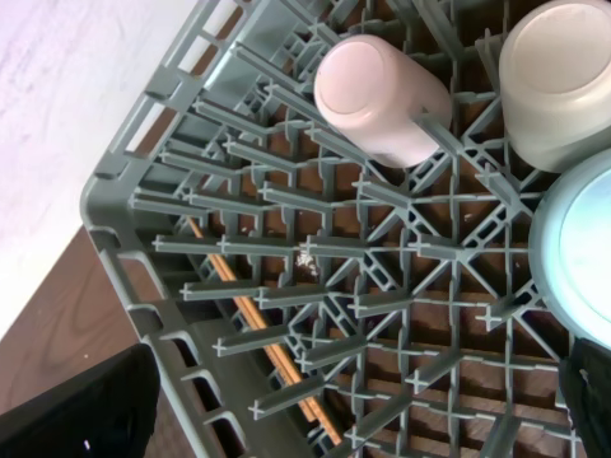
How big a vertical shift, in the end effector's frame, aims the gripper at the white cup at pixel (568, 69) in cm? Up: 5.9 cm.
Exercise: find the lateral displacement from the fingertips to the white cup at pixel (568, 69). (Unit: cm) Right: 9.8 cm.
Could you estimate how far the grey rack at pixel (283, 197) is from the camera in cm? 31.9 cm.
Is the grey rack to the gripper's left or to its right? Left.
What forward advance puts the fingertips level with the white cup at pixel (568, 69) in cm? 13.1 cm.
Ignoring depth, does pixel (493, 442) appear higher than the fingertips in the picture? No.
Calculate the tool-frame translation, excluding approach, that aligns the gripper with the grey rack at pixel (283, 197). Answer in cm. Left: 5.6 cm, down: 4.1 cm.
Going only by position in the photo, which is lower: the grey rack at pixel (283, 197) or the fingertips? The fingertips.
